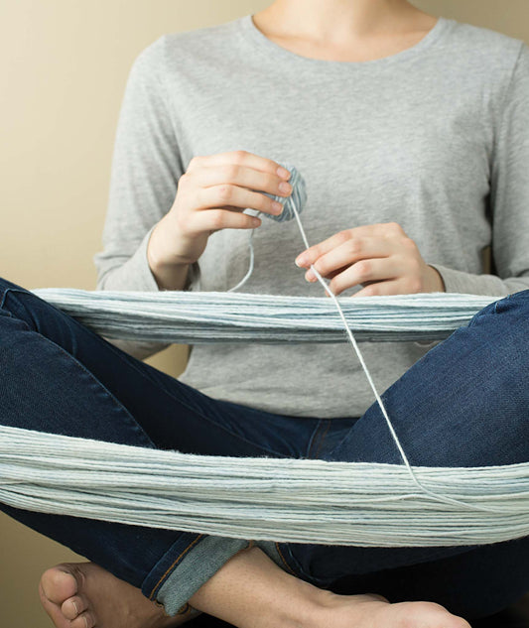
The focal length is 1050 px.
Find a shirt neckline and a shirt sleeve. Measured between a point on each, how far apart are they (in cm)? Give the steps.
Shirt neckline: at (337, 64), depth ≈ 110.4 cm
Shirt sleeve: at (141, 185), depth ≈ 111.3 cm
Gap in the image plane ≈ 24.3 cm
Depth gap = 111.3 - 110.4 = 0.9 cm
Distance = sqrt(gap in the image plane^2 + depth gap^2) = sqrt(24.3^2 + 0.9^2) = 24.3 cm
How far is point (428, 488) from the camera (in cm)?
77.6
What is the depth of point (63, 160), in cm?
122.2
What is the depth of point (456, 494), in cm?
77.8
